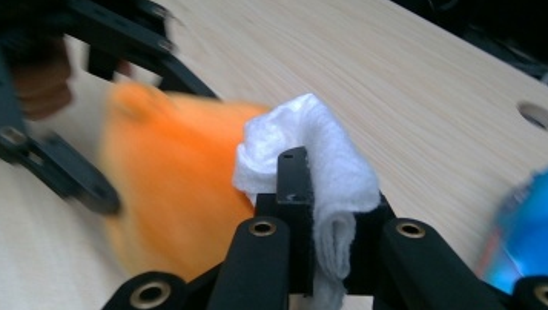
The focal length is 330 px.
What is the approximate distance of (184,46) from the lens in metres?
0.370

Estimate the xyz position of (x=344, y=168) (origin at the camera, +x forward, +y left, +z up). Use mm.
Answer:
(84, -18, -3)

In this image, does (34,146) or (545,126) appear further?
(545,126)

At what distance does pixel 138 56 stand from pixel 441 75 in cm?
36.3

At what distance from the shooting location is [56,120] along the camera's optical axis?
0.277 metres

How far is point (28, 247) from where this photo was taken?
8.19 inches

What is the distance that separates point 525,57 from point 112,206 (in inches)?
90.29

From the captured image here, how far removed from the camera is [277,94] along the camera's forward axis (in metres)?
0.337

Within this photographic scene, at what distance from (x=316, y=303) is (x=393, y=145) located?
0.255m

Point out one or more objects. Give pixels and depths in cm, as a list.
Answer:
- white wipe [320,154]: 9.1 cm

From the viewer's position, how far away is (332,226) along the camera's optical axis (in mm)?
77

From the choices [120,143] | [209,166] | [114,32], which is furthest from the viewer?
[114,32]

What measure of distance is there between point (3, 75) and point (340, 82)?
0.978 ft

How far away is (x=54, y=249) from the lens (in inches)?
8.25

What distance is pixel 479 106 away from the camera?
0.372m

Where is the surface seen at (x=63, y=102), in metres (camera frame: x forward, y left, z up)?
(0.202, 0.126, 0.032)

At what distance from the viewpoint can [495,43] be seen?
186.5 cm

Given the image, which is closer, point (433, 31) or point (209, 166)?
point (209, 166)
